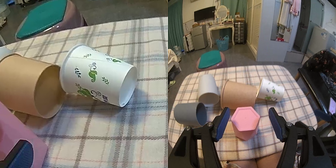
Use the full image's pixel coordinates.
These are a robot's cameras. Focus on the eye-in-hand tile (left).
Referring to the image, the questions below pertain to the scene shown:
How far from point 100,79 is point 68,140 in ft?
0.285

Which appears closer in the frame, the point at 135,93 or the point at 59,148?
the point at 59,148

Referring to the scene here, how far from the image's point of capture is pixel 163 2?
1.506m

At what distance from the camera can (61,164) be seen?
207 millimetres

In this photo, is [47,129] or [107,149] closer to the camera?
[107,149]

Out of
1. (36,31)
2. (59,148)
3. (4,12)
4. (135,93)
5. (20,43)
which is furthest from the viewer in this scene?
(4,12)

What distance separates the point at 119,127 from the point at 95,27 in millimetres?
258

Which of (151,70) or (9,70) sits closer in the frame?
(9,70)

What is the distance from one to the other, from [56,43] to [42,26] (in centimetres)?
25.2

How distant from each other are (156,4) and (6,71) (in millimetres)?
1645

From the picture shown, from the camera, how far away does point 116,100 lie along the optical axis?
21.0cm

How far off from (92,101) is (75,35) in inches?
7.76

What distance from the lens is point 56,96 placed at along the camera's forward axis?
25.8 cm

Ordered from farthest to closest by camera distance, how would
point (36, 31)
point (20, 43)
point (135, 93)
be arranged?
point (36, 31) > point (20, 43) > point (135, 93)

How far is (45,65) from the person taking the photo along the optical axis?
23.2 cm

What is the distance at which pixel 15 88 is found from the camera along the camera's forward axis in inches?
8.73

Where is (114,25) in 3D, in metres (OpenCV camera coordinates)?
(0.063, -0.129, 0.389)

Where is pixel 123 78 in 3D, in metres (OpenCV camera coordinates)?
(0.044, -0.007, 0.201)

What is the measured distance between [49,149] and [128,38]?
0.240m

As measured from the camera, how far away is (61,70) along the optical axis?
233 mm

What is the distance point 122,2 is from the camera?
171.9cm

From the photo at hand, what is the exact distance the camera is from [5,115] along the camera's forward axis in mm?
175

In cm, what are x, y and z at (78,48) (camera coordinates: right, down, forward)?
(-0.7, -4.6, 24.1)
